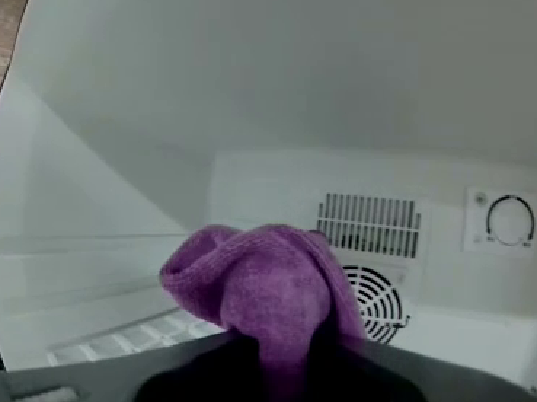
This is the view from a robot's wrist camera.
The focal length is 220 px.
Q: How long is the vent at (354, 222) at its longest point?
A) 181 mm
B) 84 mm
A: B) 84 mm
Q: How broad is the vent at (354, 222)?
A) 81 mm
B) 45 mm
A: B) 45 mm
Q: Which one is deeper in the image, the vent at (354, 222) or the purple cloth?
A) the purple cloth
B) the vent
A: B) the vent
